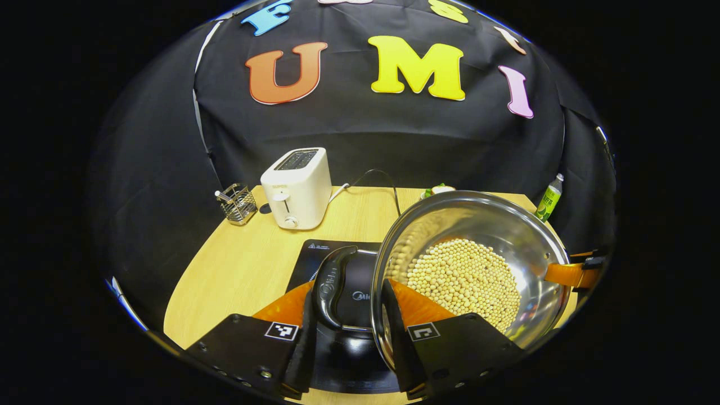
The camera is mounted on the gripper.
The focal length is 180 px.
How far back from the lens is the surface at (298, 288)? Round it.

In this image, the depth of the surface at (298, 288) is roughly 12 cm.

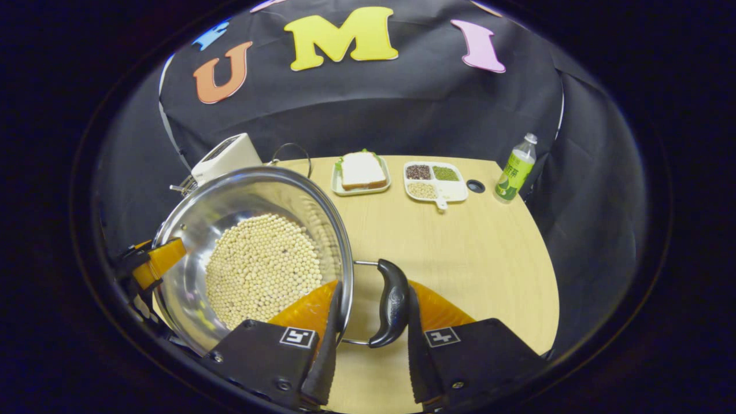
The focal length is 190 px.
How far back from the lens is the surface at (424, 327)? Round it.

In this image, the depth of the surface at (424, 327) is roughly 7 cm.

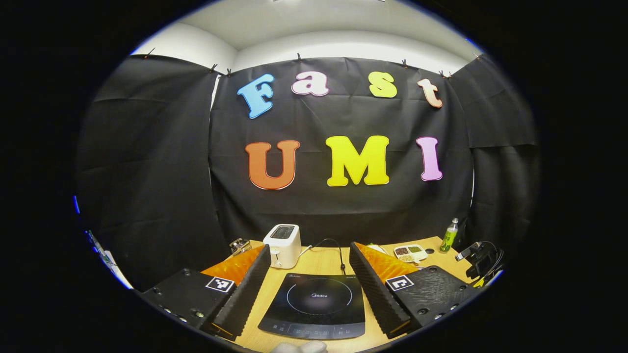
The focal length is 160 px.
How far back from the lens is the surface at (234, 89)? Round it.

In this image, the depth of the surface at (234, 89) is roughly 81 cm.

